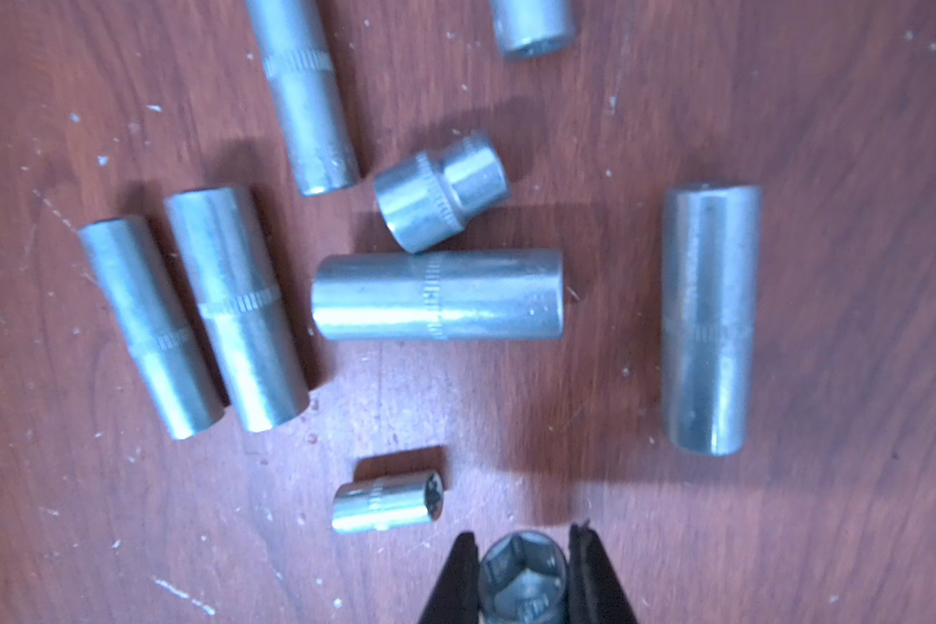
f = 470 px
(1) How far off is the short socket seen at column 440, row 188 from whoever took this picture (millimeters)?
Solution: 81 mm.
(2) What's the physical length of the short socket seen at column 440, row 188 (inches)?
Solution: 0.9 in.
